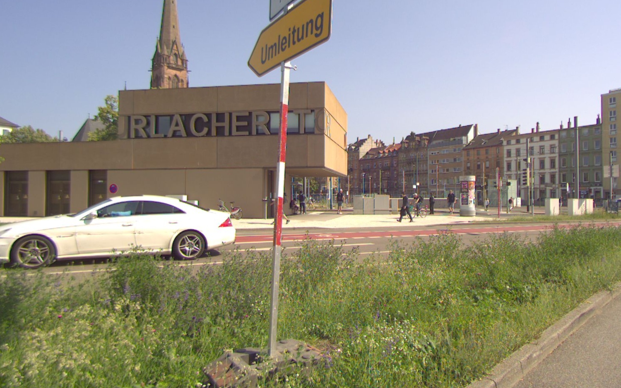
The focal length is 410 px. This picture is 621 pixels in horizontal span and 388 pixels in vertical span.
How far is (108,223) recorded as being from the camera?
8776 mm

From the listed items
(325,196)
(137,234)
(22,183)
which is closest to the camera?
(137,234)

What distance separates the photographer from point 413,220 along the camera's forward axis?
2233 centimetres

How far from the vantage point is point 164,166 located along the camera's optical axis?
2504 centimetres

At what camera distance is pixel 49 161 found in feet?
88.0

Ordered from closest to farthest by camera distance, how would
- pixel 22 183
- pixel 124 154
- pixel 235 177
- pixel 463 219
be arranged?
1. pixel 463 219
2. pixel 235 177
3. pixel 124 154
4. pixel 22 183

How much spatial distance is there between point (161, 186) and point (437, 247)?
20.9 metres

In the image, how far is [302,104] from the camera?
23194 millimetres

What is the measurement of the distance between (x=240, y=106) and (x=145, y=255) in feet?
51.8

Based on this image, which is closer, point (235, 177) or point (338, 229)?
point (338, 229)

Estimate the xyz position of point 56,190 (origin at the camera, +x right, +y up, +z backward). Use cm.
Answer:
(-1600, 22, -2717)

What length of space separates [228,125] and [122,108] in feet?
22.3

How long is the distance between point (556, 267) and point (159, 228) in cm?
777

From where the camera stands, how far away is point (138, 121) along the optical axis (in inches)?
1005

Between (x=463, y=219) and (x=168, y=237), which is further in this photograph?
(x=463, y=219)

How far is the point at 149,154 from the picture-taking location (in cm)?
2528

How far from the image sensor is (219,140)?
955 inches

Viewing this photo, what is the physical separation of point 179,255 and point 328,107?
17142 millimetres

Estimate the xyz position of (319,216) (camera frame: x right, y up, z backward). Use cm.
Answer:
(57, -126, -2342)

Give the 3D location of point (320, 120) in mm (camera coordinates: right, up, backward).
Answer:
(566, 3971, -22917)

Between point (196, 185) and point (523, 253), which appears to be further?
point (196, 185)

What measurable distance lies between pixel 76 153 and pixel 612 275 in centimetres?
2805

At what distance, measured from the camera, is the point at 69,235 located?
27.9ft
